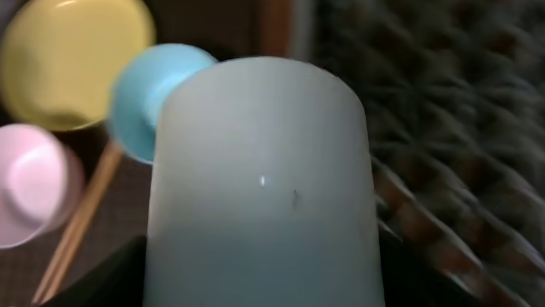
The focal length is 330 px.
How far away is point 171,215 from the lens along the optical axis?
0.08 metres

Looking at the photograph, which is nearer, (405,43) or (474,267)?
(474,267)

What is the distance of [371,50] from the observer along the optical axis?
1.073ft

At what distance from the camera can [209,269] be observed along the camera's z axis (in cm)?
6.7

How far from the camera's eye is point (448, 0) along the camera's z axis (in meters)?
0.33

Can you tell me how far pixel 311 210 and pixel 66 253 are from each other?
35.3 centimetres

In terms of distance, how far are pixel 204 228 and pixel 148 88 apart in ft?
0.98

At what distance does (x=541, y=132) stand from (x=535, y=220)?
7.8cm

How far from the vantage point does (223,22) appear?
1.177 ft

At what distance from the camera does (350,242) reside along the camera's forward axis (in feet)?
0.25

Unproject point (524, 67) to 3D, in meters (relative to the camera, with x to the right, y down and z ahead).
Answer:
(0.232, -0.080, 0.307)

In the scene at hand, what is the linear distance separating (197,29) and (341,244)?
344 mm

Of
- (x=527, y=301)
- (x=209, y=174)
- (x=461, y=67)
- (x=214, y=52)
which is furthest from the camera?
(x=214, y=52)

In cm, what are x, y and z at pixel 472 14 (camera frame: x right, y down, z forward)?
(19.6, -13.7, 32.2)

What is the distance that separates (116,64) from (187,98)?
329 mm

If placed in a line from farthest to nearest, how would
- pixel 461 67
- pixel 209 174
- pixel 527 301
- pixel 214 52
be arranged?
1. pixel 214 52
2. pixel 461 67
3. pixel 527 301
4. pixel 209 174

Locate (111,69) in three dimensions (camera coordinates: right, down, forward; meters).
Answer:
(-0.184, -0.096, 0.358)

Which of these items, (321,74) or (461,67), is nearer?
(321,74)

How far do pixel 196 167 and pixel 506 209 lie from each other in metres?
0.31

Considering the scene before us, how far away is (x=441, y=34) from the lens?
323mm

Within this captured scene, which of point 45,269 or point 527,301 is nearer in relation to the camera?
point 527,301

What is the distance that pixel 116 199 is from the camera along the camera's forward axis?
1.100 ft

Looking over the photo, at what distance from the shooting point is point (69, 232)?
0.33 metres
